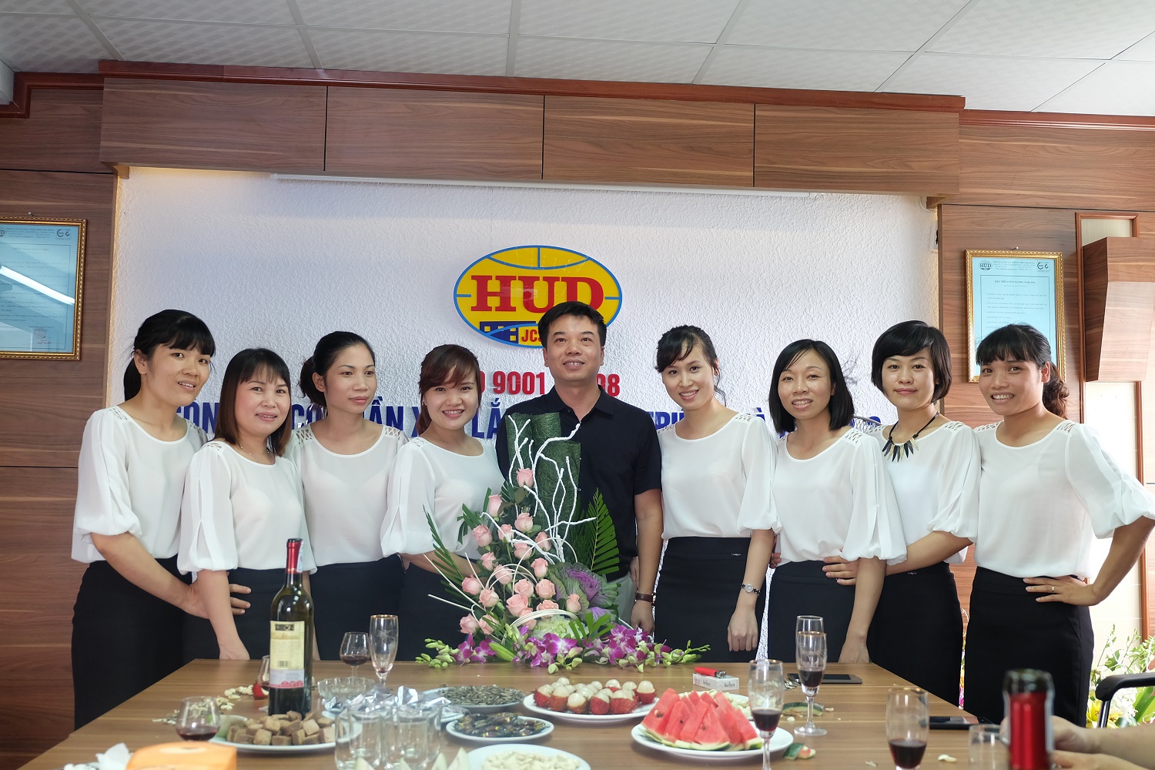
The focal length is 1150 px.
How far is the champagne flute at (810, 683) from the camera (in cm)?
202.0
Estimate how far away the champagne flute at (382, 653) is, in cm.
217.2
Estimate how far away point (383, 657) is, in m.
2.142
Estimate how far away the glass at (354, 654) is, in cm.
235.7
